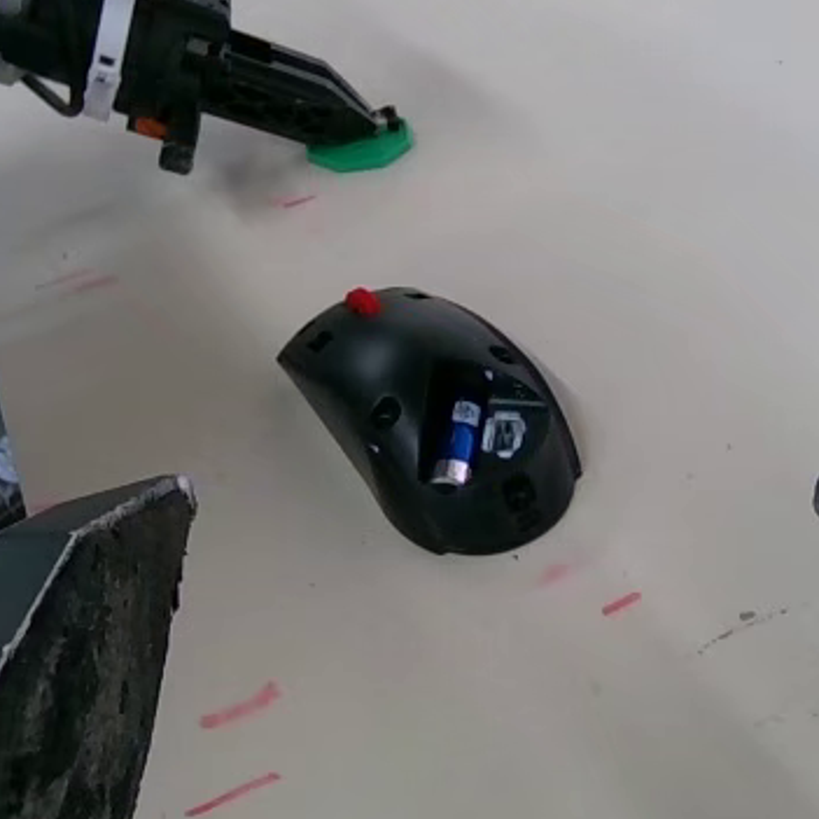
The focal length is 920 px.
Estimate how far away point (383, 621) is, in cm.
23.5
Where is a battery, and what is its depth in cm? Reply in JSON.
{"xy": [451, 474], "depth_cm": 24.2}
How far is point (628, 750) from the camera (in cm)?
20.4
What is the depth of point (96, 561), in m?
0.076
